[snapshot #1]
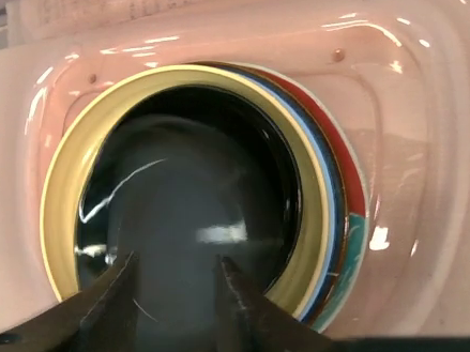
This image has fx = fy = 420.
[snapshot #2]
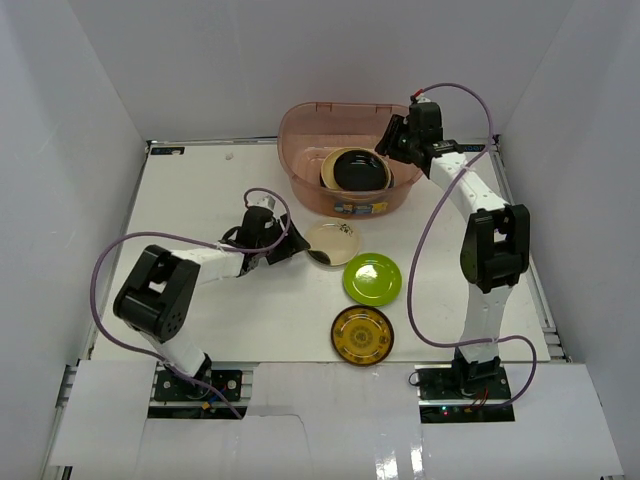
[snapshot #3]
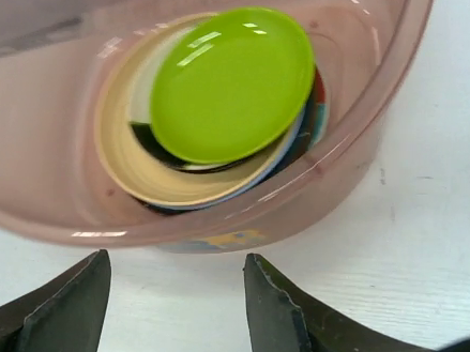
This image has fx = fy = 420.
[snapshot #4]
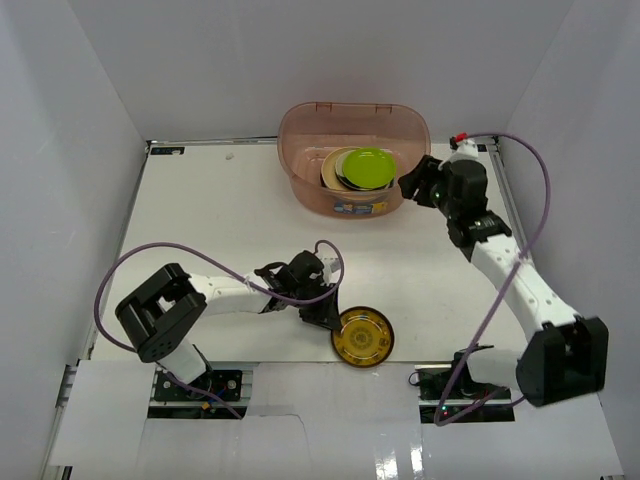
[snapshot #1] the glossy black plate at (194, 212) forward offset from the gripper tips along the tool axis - 7.9 cm
